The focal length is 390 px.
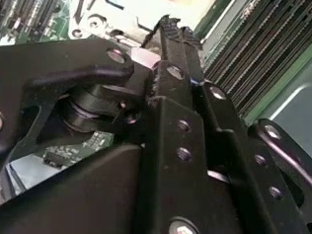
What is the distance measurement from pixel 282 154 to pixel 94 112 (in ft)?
0.179

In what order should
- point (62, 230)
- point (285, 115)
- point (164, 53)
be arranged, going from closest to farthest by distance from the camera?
1. point (62, 230)
2. point (164, 53)
3. point (285, 115)

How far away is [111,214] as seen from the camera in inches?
2.76

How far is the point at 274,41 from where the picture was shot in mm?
205

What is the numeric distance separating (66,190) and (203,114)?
2.25 inches

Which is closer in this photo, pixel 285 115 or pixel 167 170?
pixel 167 170

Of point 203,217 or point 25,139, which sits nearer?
point 203,217

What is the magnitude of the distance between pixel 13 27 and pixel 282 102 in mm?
152

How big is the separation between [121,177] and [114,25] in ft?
0.412

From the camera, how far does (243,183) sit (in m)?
0.089

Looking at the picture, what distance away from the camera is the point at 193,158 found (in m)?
0.085

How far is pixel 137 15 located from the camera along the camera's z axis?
185mm

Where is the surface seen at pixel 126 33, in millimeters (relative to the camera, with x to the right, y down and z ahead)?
(-15, -42, 193)

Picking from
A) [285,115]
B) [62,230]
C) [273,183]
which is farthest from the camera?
[285,115]

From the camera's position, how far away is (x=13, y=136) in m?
0.070

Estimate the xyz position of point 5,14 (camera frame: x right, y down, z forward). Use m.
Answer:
(-0.074, -0.050, 0.185)

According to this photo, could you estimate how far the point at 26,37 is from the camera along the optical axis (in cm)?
19.0

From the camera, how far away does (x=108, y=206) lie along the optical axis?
0.071 meters

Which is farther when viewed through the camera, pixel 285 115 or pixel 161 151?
pixel 285 115

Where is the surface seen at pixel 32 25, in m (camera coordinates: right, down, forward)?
(-0.062, -0.046, 0.191)

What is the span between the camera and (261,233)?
0.254ft

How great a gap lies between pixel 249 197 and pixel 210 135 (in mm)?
26

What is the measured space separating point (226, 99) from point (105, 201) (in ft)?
0.228
